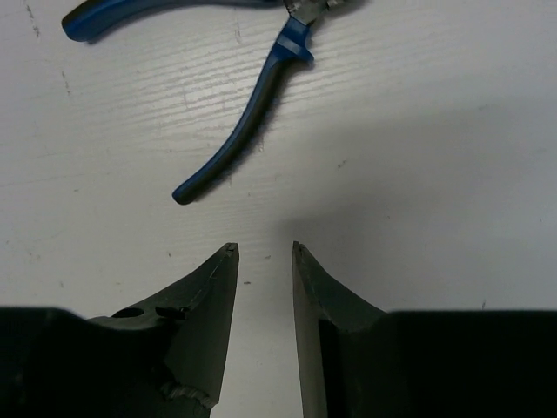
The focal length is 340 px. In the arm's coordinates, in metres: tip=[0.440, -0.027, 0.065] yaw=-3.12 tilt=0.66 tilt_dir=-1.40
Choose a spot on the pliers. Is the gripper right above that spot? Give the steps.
Pliers: pixel (252, 113)
Spot straight below the gripper: (278, 221)
Offset right in the image ≈ -0.012 m
Offset up in the image ≈ 0.060 m
Image right, in the arm's axes = (cos(yaw), sin(yaw)) = (cos(-3.12), sin(-3.12)) = (-1.000, -0.022)
Image up, in the arm's axes = (-sin(yaw), cos(yaw)) = (0.022, -1.000)
Move = offset right × image right + offset up × image up = -0.012 × (-1.000, -0.022) + 0.060 × (0.022, -1.000) = (0.013, -0.060) m
Target = tip + move = (0.440, -0.027) + (0.013, -0.060) = (0.453, -0.087) m
Distance to move = √(0.013² + (-0.060)²) = 0.061 m
Lined up (within 0.02 m)? 0.061 ≥ 0.02, so no
